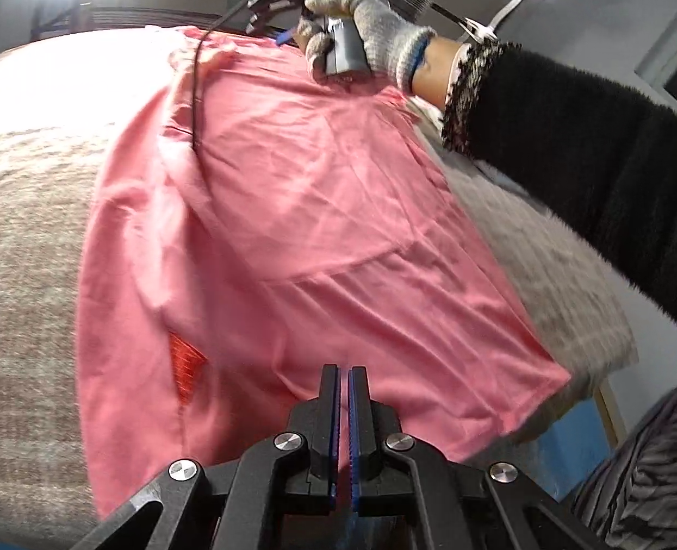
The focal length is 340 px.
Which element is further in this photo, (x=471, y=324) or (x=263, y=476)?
(x=471, y=324)

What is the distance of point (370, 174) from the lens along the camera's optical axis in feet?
0.962

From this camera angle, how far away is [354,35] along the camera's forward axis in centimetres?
21.5

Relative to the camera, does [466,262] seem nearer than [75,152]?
No

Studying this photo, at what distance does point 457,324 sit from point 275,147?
201 millimetres

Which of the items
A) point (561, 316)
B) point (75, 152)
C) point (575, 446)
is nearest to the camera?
point (75, 152)

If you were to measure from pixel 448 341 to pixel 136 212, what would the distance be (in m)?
0.211

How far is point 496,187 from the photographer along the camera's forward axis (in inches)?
18.34

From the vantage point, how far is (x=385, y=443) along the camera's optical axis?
77 millimetres

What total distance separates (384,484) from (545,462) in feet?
2.599

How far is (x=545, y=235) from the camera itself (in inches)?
18.11

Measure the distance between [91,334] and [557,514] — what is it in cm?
17.6

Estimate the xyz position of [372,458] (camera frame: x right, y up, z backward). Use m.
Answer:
(0.008, -0.045, -0.073)

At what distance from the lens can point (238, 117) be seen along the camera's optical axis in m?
0.273

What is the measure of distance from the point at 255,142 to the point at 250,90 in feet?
0.354

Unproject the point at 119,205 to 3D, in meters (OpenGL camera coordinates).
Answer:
(-0.127, 0.042, -0.162)

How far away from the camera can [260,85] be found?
33.1 cm

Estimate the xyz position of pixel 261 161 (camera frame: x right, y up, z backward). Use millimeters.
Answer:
(-59, 88, -245)

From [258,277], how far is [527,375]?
202 mm

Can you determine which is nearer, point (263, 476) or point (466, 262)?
point (263, 476)

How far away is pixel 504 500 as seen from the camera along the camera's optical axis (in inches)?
2.08

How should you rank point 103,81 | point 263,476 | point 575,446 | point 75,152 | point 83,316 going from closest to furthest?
point 263,476 < point 83,316 < point 75,152 < point 103,81 < point 575,446

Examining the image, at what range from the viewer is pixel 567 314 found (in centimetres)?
33.7
